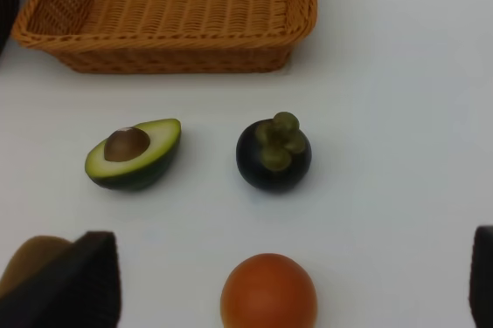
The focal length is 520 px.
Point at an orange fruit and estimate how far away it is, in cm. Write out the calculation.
Pixel: (267, 295)
Edge pixels: (222, 290), (315, 290)
Size in pixels = 315 − 222 = 93 px
True size ≈ 6.2 cm
Depth = focal length × true size / size in pixels = 520 × 6.2 / 93 = 34.7 cm
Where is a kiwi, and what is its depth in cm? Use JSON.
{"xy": [27, 256], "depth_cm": 36.9}
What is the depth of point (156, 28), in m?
0.626
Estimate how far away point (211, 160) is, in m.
0.484
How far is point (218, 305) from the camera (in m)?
0.388
